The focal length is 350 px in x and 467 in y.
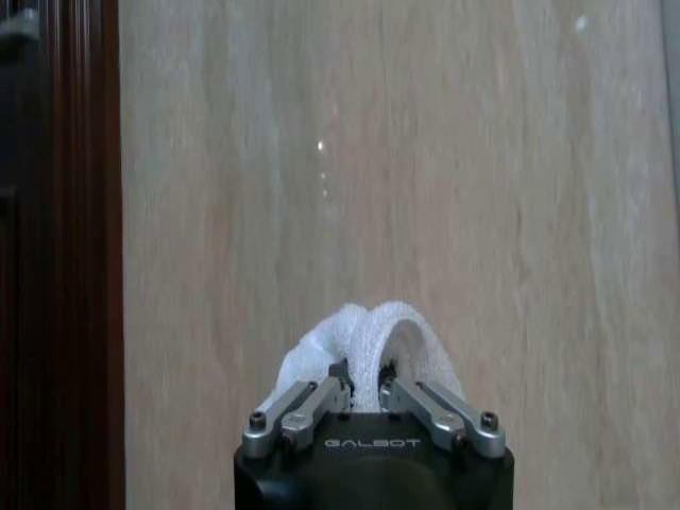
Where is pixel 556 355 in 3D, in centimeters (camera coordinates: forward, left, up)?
(28.5, -17.8, -5.9)

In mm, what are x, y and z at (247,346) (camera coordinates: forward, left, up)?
(303, 84, -57)

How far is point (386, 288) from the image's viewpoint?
0.297 meters

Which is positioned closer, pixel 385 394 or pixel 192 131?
pixel 385 394

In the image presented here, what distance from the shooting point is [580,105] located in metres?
0.293

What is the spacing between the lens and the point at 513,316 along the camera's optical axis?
0.289 m

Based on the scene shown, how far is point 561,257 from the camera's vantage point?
11.35 inches

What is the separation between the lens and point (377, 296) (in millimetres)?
298

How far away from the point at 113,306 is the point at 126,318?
14 mm

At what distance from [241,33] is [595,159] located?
1.056 ft

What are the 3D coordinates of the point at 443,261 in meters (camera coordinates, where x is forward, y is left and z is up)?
(0.295, -0.087, -0.001)

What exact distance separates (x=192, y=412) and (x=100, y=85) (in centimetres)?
23.2

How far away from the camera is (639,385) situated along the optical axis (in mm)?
279

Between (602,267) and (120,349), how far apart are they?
1.381 feet

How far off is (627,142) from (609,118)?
0.84 inches

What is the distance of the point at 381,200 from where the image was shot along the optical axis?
0.300 meters

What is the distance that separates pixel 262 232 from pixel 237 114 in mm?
85

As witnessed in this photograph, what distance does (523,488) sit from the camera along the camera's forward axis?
0.287 metres

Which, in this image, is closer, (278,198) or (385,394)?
(385,394)

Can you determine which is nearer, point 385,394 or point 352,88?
point 385,394

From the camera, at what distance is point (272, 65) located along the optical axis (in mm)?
312
